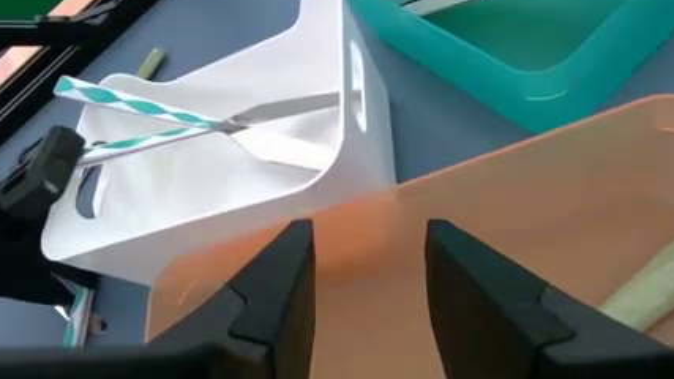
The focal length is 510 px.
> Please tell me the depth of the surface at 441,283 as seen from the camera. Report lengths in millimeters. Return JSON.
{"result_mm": 91}
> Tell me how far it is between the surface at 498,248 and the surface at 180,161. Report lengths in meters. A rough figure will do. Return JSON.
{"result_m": 0.22}
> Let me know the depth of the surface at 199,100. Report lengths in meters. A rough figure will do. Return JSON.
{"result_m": 0.33}
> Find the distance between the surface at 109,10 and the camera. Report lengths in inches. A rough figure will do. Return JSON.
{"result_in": 20}
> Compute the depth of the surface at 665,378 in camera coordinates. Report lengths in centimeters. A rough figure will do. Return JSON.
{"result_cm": 4}
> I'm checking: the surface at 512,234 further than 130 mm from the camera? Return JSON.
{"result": true}
